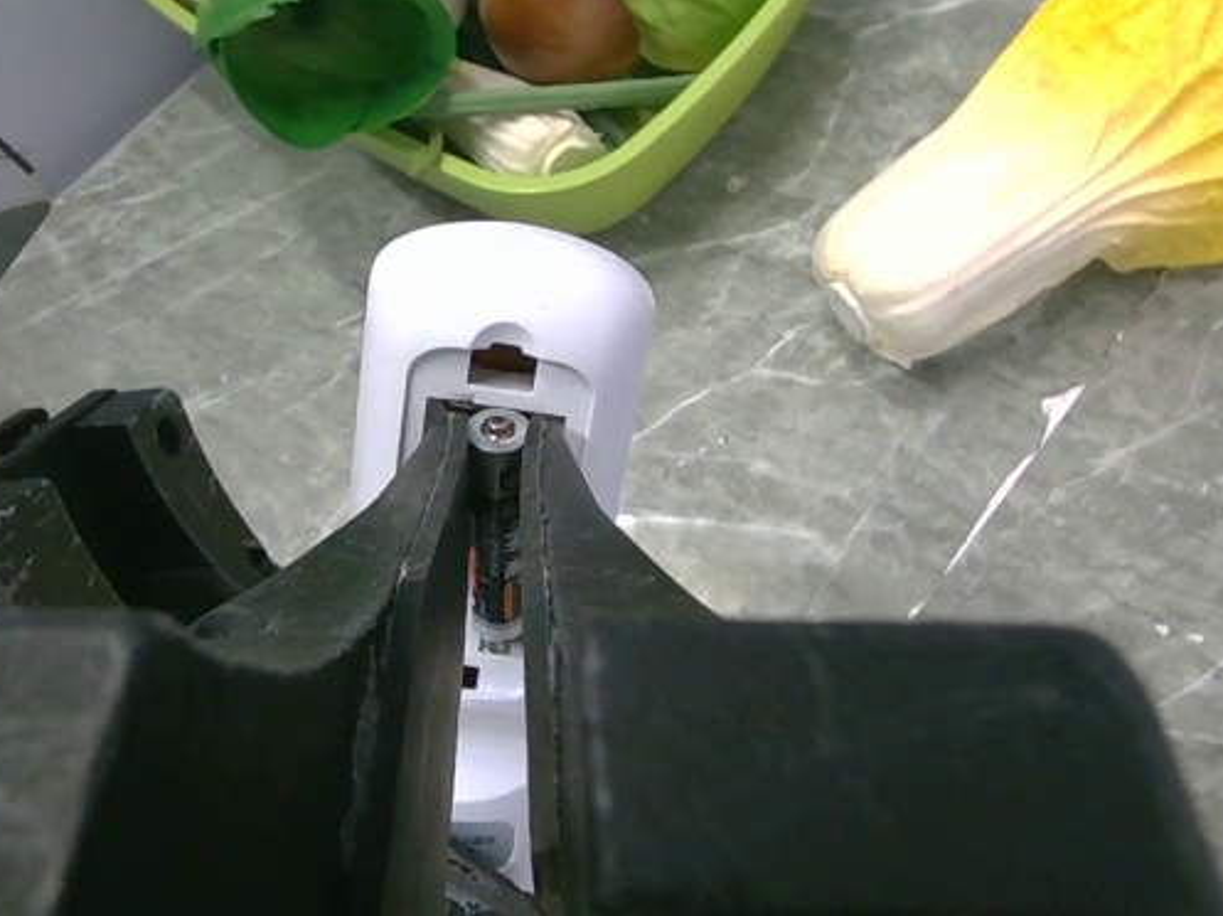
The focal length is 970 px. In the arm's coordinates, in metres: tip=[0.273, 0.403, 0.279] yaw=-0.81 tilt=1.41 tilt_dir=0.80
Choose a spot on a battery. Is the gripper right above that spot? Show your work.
Battery: at (495, 429)
Where the gripper would land: (497, 444)
Gap right in the image ≈ 0.003 m
Gap up in the image ≈ -0.003 m
Image right, in the arm's axes = (cos(yaw), sin(yaw)) = (cos(-0.81), sin(-0.81)) = (0.689, -0.724)
Image up, in the arm's axes = (-sin(yaw), cos(yaw)) = (0.724, 0.689)
Move = gap right × image right + gap up × image up = 0.003 × (0.689, -0.724) + (-0.003) × (0.724, 0.689) = (0.000, -0.004) m
Target = tip + move = (0.273, 0.403) + (0.000, -0.004) = (0.273, 0.399) m
Distance to move = √(0.000² + (-0.004)²) = 0.004 m
Lined up (within 0.02 m)? 0.004 < 0.02, so yes
